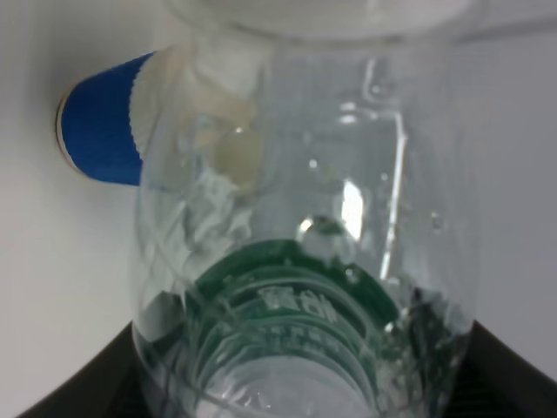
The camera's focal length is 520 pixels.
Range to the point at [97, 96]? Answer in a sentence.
The camera's distance to the point at [97, 96] comes out to 272 mm.

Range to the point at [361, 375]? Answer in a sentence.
The camera's distance to the point at [361, 375] comes out to 83 mm.

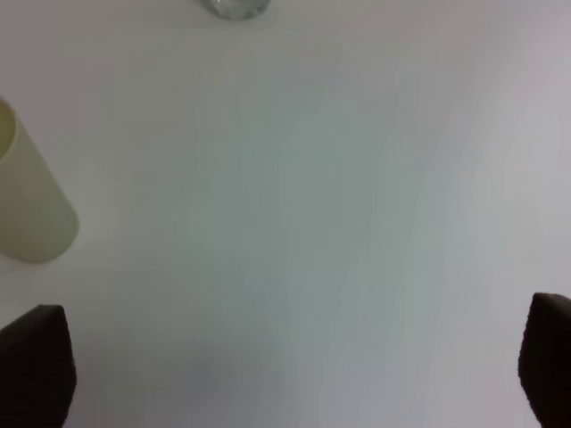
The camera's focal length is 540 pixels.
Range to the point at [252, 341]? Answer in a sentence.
The camera's distance to the point at [252, 341] comes out to 328 mm.

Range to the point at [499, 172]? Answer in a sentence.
The camera's distance to the point at [499, 172] comes out to 388 mm.

